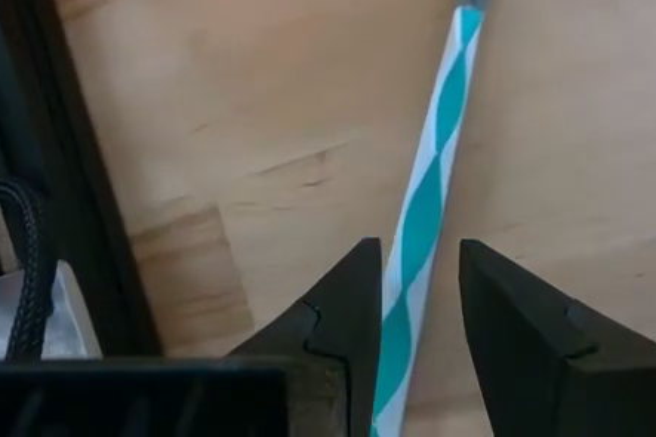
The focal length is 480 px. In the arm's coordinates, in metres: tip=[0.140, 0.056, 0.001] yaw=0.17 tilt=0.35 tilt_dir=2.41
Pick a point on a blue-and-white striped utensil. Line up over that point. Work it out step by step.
Blue-and-white striped utensil: pixel (428, 200)
Where the gripper would land: (427, 247)
Gap right in the picture ≈ 0.000 m
Gap up in the picture ≈ 0.012 m
Picture right, in the arm's axes = (cos(yaw), sin(yaw)) = (cos(0.17), sin(0.17)) = (0.986, 0.169)
Picture up, in the arm's axes = (-sin(yaw), cos(yaw)) = (-0.169, 0.986)
Move = gap right × picture right + gap up × picture up = 0.000 × (0.986, 0.169) + 0.012 × (-0.169, 0.986) = (-0.002, 0.012) m
New position = tip + move = (0.140, 0.056) + (-0.002, 0.012) = (0.138, 0.068) m
Distance to move = √((-0.002)² + 0.012²) = 0.012 m
Lined up before moving (within 0.02 m)? 0.012 < 0.02, so yes
